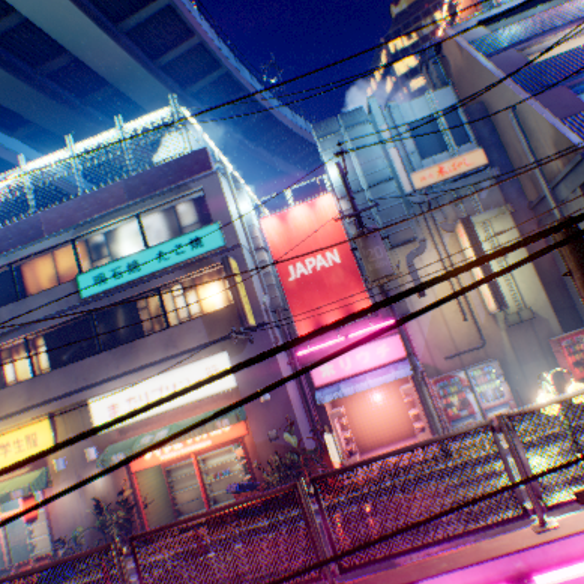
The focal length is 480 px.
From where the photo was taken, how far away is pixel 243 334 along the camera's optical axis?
55.4 feet

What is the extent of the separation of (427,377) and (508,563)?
1246 centimetres

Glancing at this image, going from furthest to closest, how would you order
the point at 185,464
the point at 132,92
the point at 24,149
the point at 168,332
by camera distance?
the point at 24,149 > the point at 132,92 > the point at 185,464 > the point at 168,332

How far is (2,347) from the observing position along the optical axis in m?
18.8

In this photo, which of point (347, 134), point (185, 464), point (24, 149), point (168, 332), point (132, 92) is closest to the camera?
point (168, 332)

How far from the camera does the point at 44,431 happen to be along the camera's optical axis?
1794 centimetres

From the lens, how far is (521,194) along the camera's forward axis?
19.9 meters

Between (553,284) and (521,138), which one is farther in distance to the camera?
(553,284)

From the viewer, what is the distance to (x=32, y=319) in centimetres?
1850

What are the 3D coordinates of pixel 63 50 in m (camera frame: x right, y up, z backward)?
(-12.48, 13.32, -26.56)

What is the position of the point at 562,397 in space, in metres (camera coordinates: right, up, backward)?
(3.24, -1.25, -5.65)

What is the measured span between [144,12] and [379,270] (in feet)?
68.9

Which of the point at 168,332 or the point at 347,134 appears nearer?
the point at 168,332

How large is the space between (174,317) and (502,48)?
1740 centimetres

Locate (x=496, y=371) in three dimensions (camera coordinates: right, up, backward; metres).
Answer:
(6.90, -2.66, -15.98)

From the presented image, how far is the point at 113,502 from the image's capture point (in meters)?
17.3

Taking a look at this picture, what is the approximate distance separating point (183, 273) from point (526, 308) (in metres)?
12.3

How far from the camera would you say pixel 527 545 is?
5.11 m

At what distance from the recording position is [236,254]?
17329 millimetres

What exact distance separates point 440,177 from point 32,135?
93.5 feet

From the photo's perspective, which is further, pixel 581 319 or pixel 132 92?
pixel 132 92

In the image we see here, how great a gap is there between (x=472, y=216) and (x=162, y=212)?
1175cm

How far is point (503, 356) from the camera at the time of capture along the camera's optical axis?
1688 centimetres
